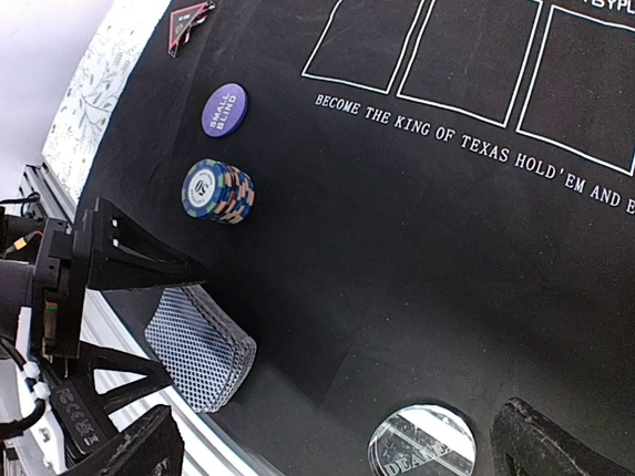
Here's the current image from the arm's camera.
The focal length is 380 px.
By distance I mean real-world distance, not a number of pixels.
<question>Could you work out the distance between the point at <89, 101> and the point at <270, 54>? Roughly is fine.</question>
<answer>Just about 331 millimeters.</answer>
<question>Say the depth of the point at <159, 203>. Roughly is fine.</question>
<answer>Approximately 315 millimeters.</answer>
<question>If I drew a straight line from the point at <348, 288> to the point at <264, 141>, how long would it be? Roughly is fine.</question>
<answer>approx 123 millimeters</answer>
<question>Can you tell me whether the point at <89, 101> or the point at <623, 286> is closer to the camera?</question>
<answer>The point at <623, 286> is closer to the camera.</answer>
